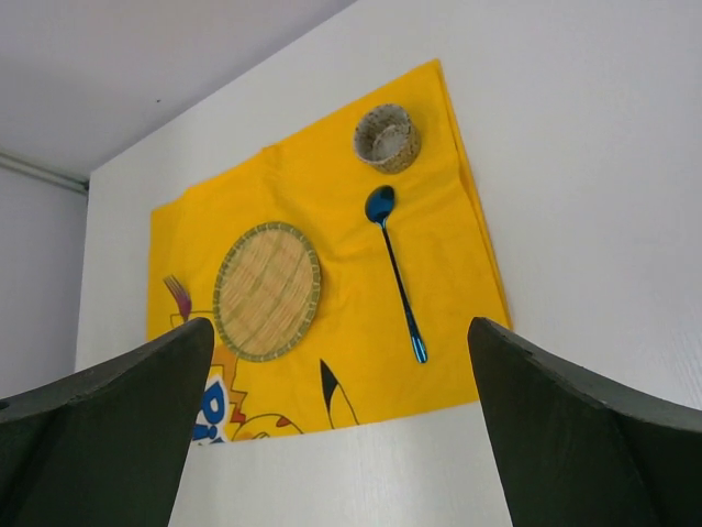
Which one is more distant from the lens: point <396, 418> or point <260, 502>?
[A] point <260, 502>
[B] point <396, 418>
[A] point <260, 502>
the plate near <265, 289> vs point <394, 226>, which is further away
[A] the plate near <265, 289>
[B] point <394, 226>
[A] the plate near <265, 289>
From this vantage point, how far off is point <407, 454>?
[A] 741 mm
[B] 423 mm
[B] 423 mm
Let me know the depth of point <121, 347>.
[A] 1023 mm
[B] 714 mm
[B] 714 mm
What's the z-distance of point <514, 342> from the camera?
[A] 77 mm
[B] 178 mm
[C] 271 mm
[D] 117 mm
[D] 117 mm
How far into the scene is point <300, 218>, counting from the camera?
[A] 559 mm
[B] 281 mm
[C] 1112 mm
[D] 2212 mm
[A] 559 mm
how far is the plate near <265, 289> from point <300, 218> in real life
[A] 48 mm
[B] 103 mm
[B] 103 mm
